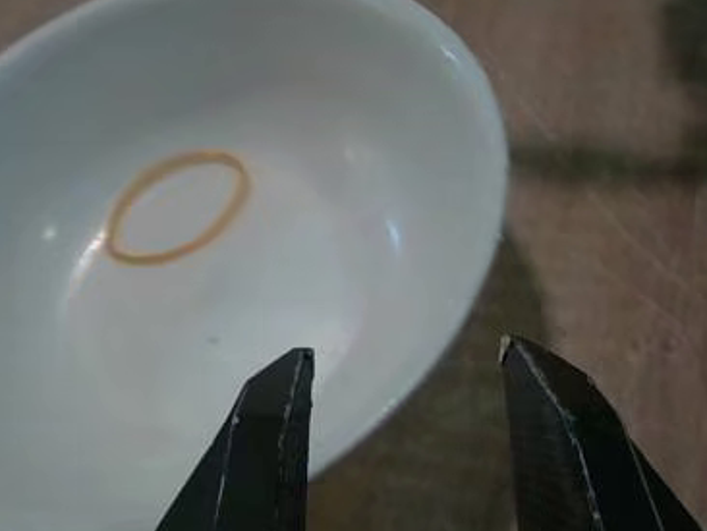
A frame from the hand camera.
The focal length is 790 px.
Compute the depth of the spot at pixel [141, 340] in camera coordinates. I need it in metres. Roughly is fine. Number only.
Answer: 0.20
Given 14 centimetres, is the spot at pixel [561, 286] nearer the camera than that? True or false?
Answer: False.
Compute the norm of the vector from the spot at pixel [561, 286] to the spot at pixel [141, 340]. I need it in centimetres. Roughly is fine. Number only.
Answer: 11
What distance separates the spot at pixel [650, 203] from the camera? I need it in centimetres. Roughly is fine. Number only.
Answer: 20
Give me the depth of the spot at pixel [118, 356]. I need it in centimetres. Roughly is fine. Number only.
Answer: 20
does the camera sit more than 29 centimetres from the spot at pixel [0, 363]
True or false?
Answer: False.
